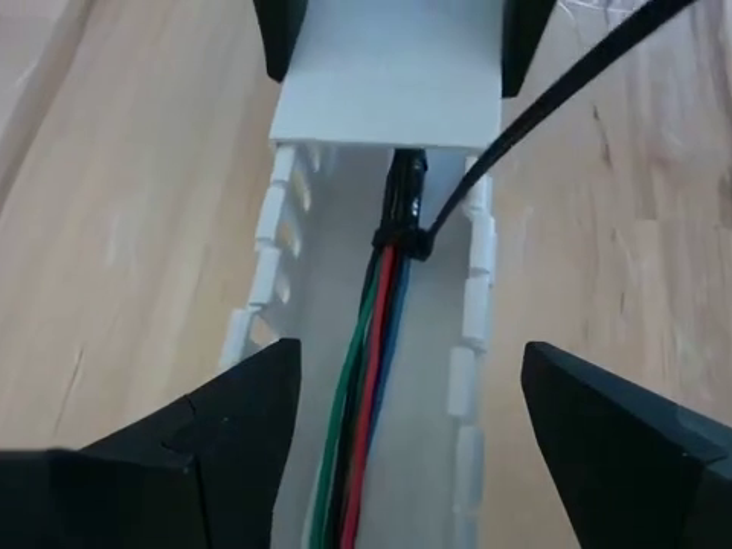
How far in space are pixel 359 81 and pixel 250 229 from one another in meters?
0.061

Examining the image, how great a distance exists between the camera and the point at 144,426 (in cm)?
6.6

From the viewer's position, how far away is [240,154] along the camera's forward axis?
0.568ft

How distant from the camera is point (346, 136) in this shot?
124 millimetres

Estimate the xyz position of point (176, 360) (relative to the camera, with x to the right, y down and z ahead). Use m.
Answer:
(-0.057, 0.026, 0.147)

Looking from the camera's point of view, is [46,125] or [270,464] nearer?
[270,464]

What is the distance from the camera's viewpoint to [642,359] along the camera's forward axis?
139mm

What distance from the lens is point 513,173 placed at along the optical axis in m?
0.165

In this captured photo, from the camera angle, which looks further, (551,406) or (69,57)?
(69,57)

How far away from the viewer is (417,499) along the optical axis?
12.9cm

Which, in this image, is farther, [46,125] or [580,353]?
[46,125]

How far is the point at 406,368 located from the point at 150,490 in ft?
0.332

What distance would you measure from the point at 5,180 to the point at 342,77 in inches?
5.13

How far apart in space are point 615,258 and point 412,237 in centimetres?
6.4

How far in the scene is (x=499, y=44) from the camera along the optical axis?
0.423 ft

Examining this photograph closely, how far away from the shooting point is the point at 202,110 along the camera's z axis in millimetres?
181

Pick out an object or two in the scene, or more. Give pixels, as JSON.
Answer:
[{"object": "white slotted channel", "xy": [464, 351]}, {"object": "black ziptie", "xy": [532, 107]}, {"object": "cables", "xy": [365, 383]}]

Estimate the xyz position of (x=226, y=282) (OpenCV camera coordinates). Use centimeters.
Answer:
(-4.4, 0.3, 15.5)
